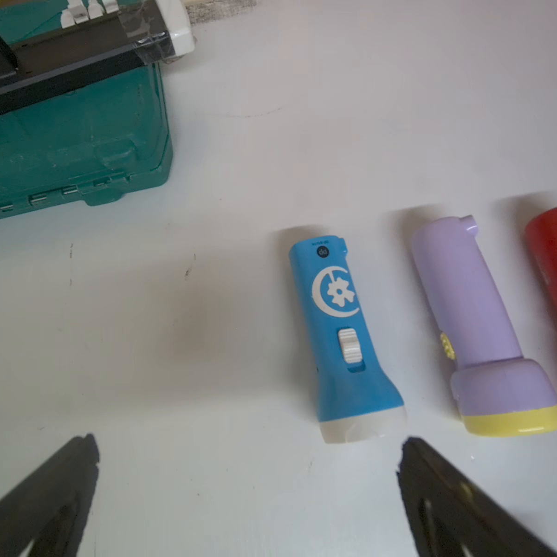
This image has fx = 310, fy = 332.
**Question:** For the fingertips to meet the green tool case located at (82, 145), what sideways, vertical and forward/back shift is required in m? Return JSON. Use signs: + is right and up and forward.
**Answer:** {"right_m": -0.112, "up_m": 0.068, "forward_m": 0.164}

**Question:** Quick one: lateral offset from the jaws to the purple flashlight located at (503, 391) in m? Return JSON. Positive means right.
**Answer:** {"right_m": 0.135}

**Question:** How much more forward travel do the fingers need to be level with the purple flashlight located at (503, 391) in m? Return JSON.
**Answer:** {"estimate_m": 0.058}

